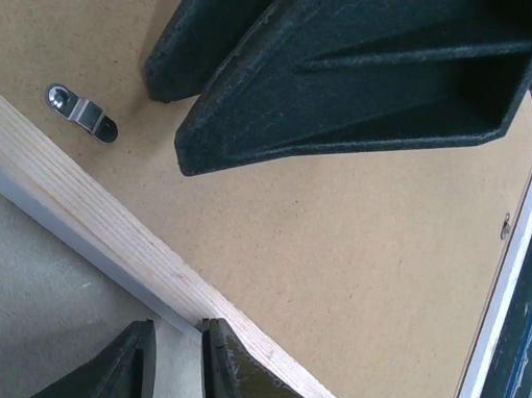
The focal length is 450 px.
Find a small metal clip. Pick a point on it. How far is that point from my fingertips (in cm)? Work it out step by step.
Where the fingertips would meet: pixel (179, 330), depth ≈ 14.8 cm
Small metal clip: pixel (74, 108), depth ≈ 12.5 cm
Ahead = object depth - fingertip depth = 12.5 - 14.8 = -2.3 cm
Right of the fingertips ≈ -2.8 cm
Down from the fingertips ≈ -6.6 cm
Straight-line distance = √(ahead² + right² + down²) = √((-2.3)² + (-2.8)² + (-6.6)²) = 7.5 cm
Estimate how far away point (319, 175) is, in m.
0.199
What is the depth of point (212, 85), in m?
0.105
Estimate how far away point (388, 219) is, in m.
0.239
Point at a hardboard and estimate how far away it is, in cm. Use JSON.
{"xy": [347, 244], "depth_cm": 21.7}
